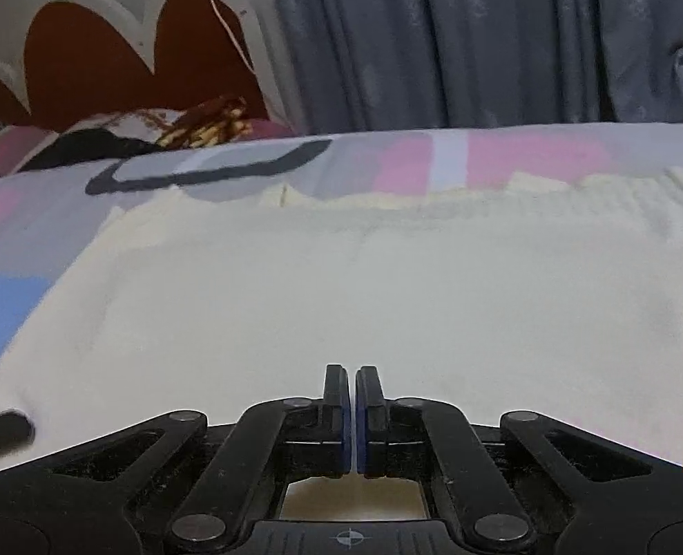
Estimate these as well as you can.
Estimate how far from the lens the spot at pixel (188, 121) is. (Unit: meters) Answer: Depth: 1.211 meters.
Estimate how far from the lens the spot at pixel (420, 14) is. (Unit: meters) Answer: Depth: 1.032 meters.
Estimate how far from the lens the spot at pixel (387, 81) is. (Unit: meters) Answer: Depth: 1.140 meters.
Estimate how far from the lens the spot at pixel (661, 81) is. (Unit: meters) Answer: Depth: 0.885 meters.
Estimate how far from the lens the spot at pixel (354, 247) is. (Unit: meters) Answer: Depth: 0.270 meters.
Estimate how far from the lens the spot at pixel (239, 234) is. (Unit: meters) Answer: Depth: 0.310 meters.
